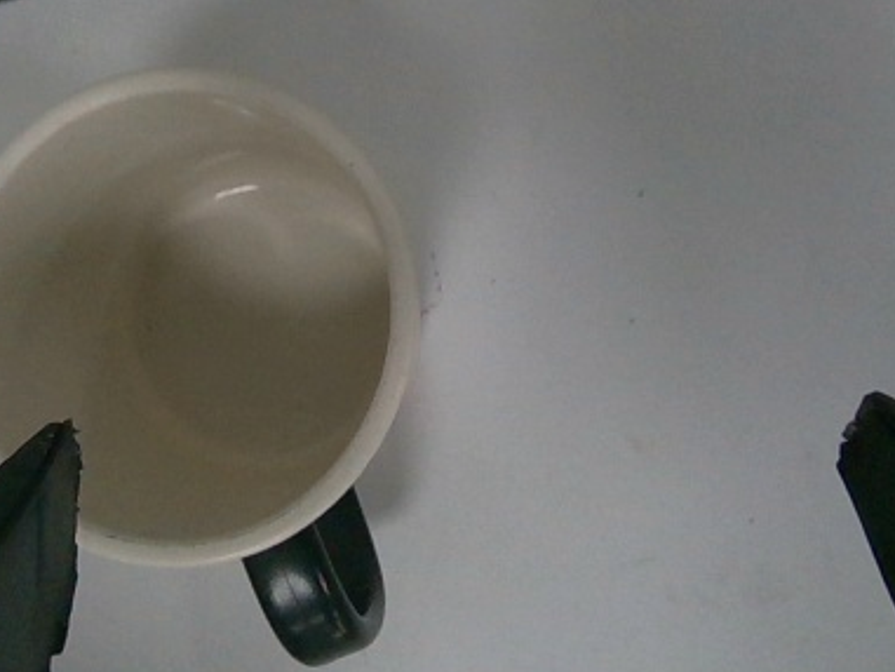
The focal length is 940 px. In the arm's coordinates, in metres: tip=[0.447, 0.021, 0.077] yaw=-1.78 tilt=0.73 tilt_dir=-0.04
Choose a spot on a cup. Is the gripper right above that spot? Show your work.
Cup: pixel (182, 266)
Spot straight below the gripper: (453, 413)
Error right in the picture ≈ -0.076 m
Error up in the picture ≈ 0.040 m
Picture right, in the arm's axes = (cos(yaw), sin(yaw)) = (cos(-1.78), sin(-1.78)) = (-0.208, -0.978)
Picture up, in the arm's axes = (-sin(yaw), cos(yaw)) = (0.978, -0.208)
Move = error right * picture right + error up * picture up = -0.076 * (-0.208, -0.978) + 0.040 * (0.978, -0.208) = (0.055, 0.066) m
New position = tip + move = (0.447, 0.021) + (0.055, 0.066) = (0.502, 0.087) m
Length of the move = sqrt(0.055^2 + 0.066^2) = 0.086 m
Lined up (within 0.02 m)? 0.086 >= 0.02, so no
